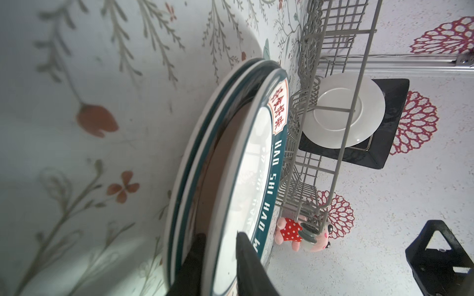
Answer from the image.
1. how far to the plate seen at <325, 122> from the fingertips
I need it in centimeters. Digits only.
42
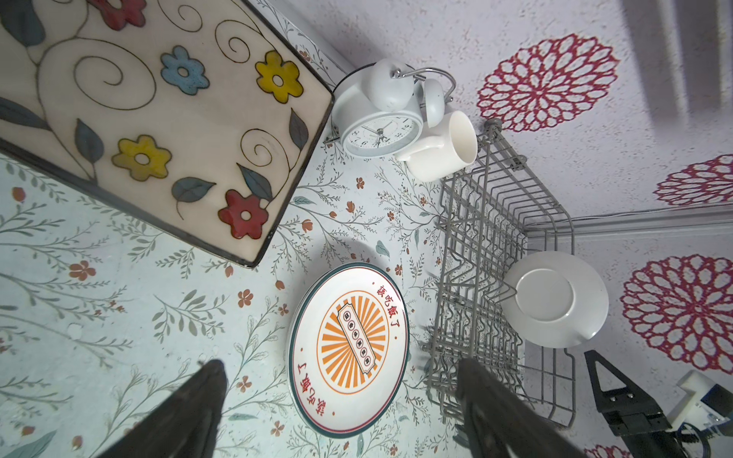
2. how far to the flower-patterned square plate seen at <164, 102> from the fingertips
I need it in centimeters. Digits only.
23
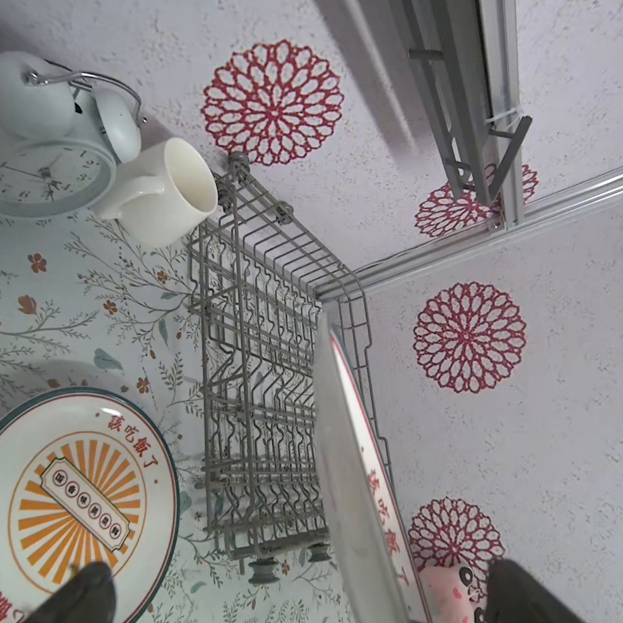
3. how far to the plate seen at <67, 489> from the fingertips
I need it in centimeters. Digits only.
28
